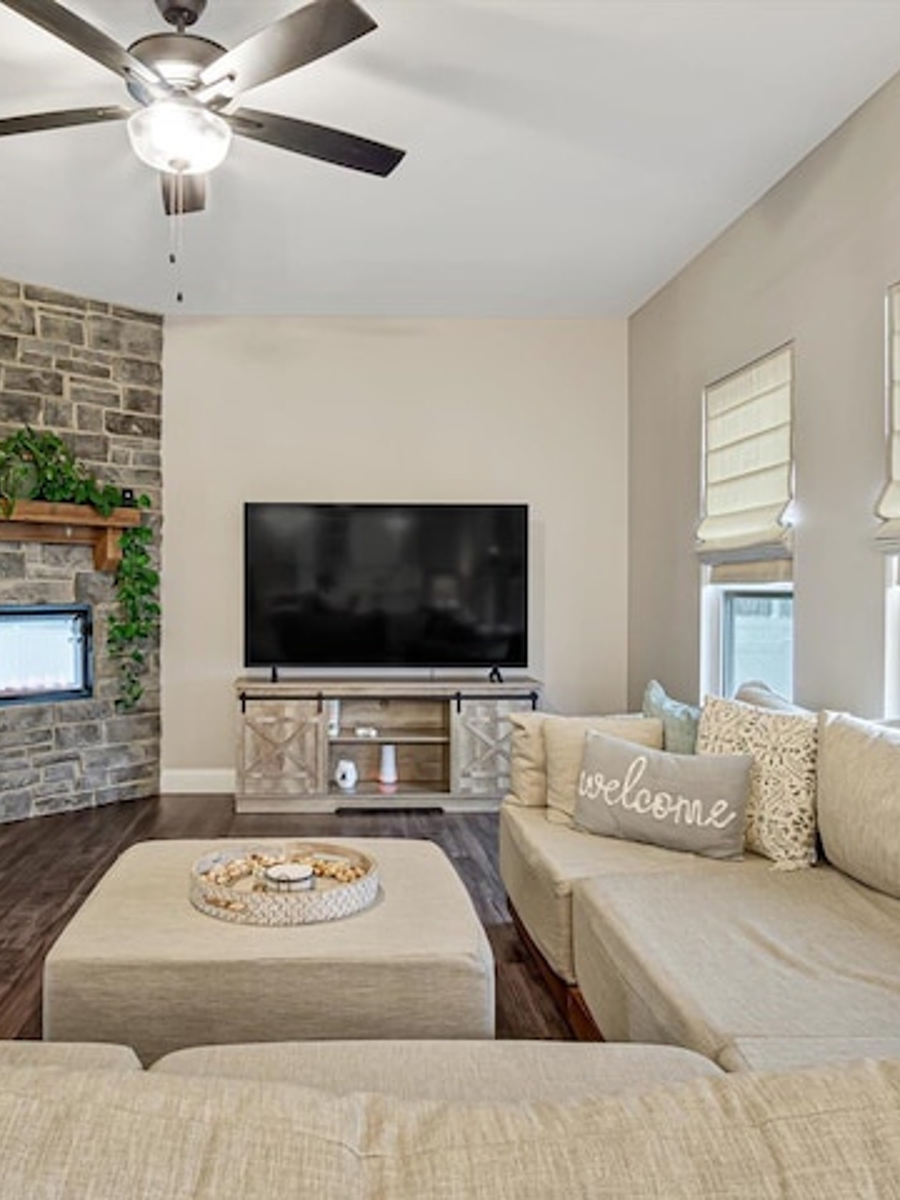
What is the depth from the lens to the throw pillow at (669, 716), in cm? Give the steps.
Opposite edges: (649, 681), (694, 753)
Actual span parallel to the image plane ≈ 28.6 cm
Span in the image = √((694 - 649)² + (753 - 681)²) = 85 px
Focal length ≈ 870 px
Depth = focal length · actual span / span in the image = 870 · 28.6 / 85 = 292.7 cm
